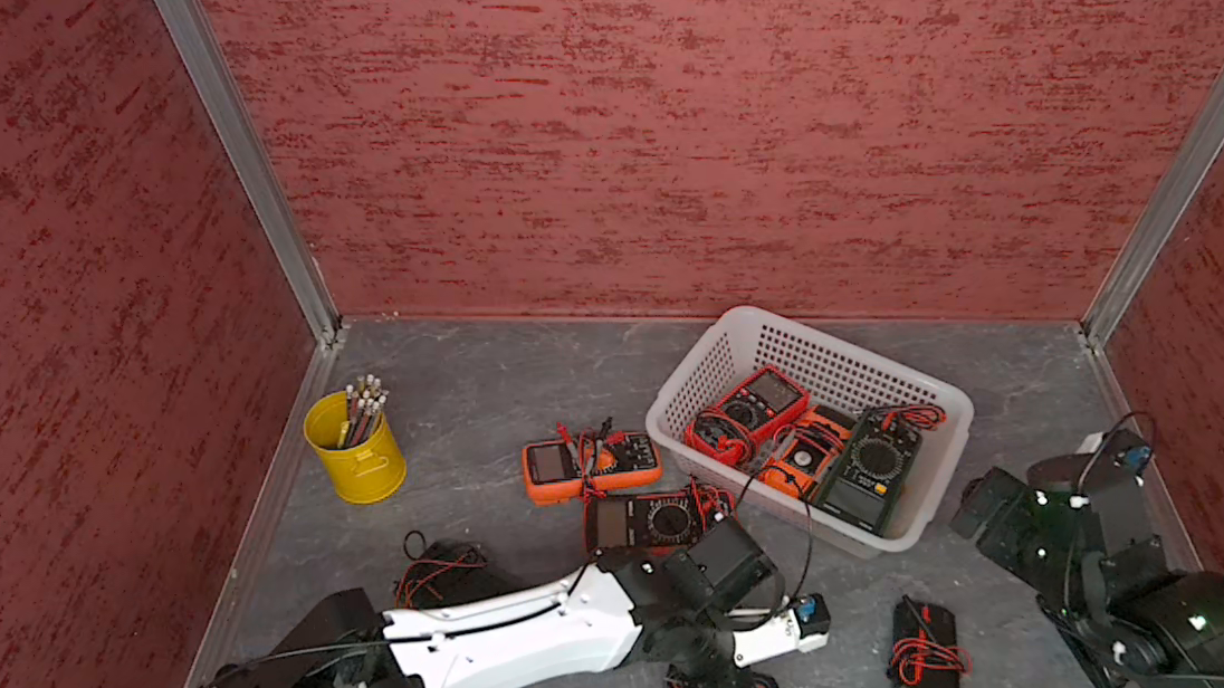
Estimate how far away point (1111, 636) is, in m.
0.507
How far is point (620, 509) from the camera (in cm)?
99.2
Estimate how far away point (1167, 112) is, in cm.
100.3
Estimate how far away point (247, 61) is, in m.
0.954
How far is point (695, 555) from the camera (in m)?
0.667
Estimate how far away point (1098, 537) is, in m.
0.533
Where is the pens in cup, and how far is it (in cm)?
(366, 395), 91.2 cm
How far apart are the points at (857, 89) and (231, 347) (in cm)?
83.9
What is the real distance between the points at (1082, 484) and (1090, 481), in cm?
0.7
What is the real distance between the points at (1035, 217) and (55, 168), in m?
1.131
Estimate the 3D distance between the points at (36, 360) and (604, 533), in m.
0.579
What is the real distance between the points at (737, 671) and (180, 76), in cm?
88.8
